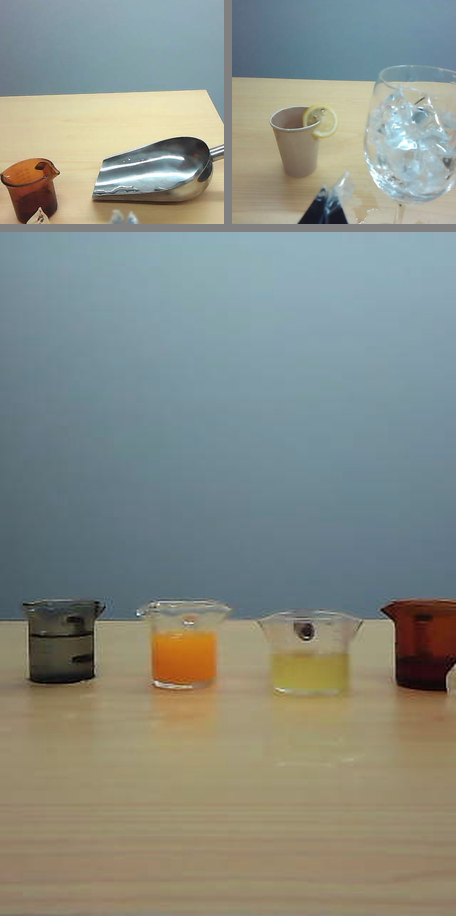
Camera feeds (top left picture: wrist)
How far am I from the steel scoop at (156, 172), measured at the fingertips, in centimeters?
29.7
